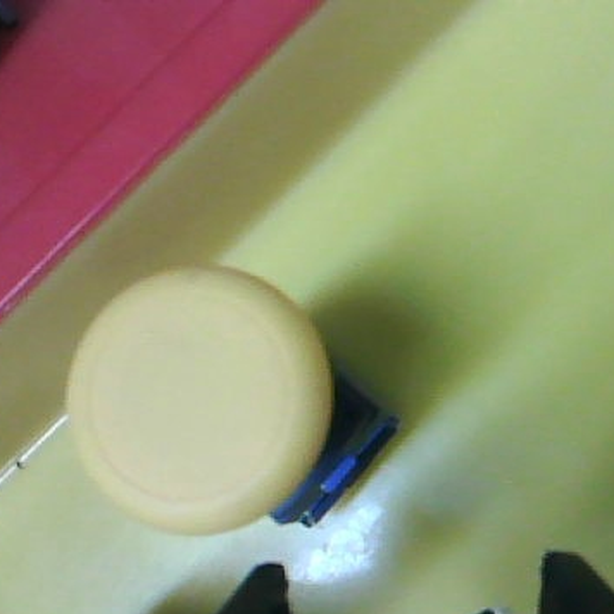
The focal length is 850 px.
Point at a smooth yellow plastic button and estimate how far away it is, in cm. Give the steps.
Position in the image: (199, 388)
Opposite edges: (169, 271), (233, 527)
Span in the image = √((233 − 169)² + (527 − 271)²) = 264 px
Actual span ≈ 3.8 cm
Depth = focal length × actual span / span in the image = 850 × 3.8 / 264 = 12.2 cm
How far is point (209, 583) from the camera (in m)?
0.20
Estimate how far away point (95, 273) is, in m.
0.18
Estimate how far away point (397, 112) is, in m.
0.20
